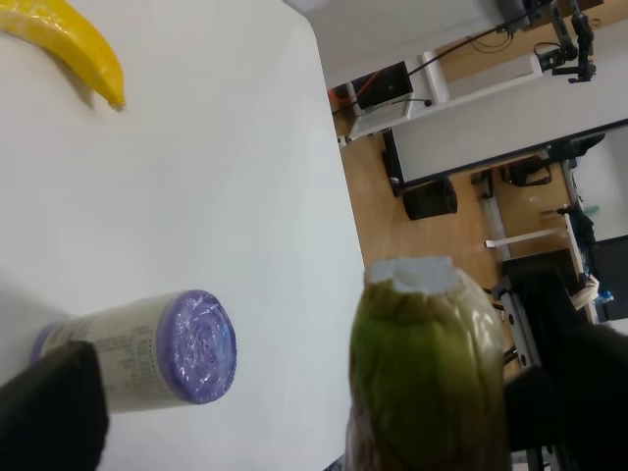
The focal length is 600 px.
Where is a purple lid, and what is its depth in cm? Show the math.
Position in the image: (194, 331)
Edges: (196, 290), (196, 402)
Apparent size = 402 − 290 = 112 px
Actual size ≈ 6.2 cm
Distance from the camera = focal length × actual size ÷ apparent size = 600 × 6.2 ÷ 112 = 33.2 cm
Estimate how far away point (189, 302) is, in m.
0.34
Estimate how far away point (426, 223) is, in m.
4.79
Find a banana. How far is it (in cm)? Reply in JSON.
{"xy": [49, 24], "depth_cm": 42.9}
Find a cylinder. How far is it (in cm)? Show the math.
Position in the image: (167, 350)
Edges: (126, 305), (145, 408)
Apparent size = √((145 − 126)² + (408 − 305)²) = 105 px
Actual size ≈ 6.1 cm
Distance from the camera = focal length × actual size ÷ apparent size = 600 × 6.1 ÷ 105 = 34.9 cm
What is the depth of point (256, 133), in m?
0.70
